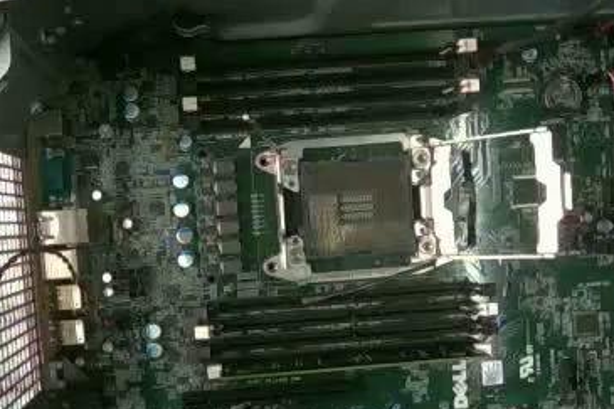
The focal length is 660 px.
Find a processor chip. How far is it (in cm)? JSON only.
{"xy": [355, 202], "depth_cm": 35.1}
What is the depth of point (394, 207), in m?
0.351
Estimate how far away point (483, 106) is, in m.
0.352
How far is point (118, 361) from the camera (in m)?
0.353
